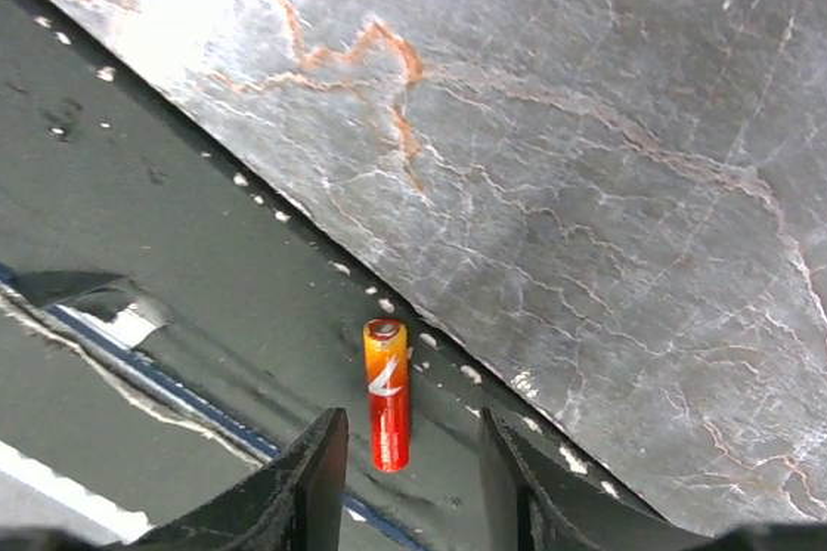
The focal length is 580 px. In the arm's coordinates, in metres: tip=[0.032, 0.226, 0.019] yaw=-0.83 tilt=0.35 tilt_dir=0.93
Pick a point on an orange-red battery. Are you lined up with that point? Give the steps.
Orange-red battery: pixel (384, 336)
Where the gripper would land: (412, 414)
Gap right in the image: about -0.007 m
Gap up in the image: about 0.024 m
Image right, in the arm's axes = (cos(yaw), sin(yaw)) = (cos(-0.83), sin(-0.83)) = (0.675, -0.738)
Image up, in the arm's axes = (-sin(yaw), cos(yaw)) = (0.738, 0.675)
Move = gap right * image right + gap up * image up = -0.007 * (0.675, -0.738) + 0.024 * (0.738, 0.675) = (0.013, 0.021) m
Goal = tip + move = (0.032, 0.226) + (0.013, 0.021) = (0.045, 0.247) m
Distance to move = sqrt(0.013^2 + 0.021^2) = 0.025 m
Lined up (within 0.02 m)? 0.025 >= 0.02, so no
